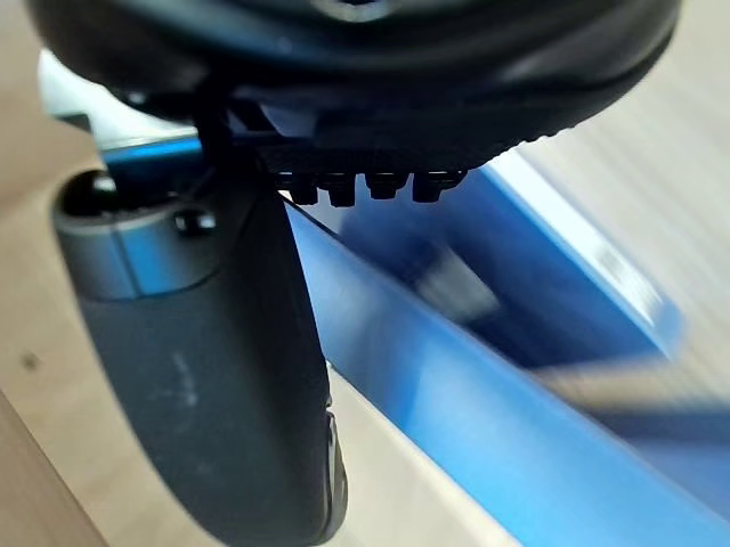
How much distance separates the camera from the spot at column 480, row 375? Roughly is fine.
Roughly 90 mm.
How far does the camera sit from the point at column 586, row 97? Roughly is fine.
Roughly 49 mm.
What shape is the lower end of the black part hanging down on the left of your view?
It narrows to a rounded end.
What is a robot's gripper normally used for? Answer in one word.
Grasping
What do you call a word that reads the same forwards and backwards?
A word that reads the same in both directions is called a palindrome.
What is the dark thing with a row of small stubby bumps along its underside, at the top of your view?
Part of your own gripper
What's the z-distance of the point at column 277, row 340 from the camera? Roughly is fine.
Roughly 61 mm.
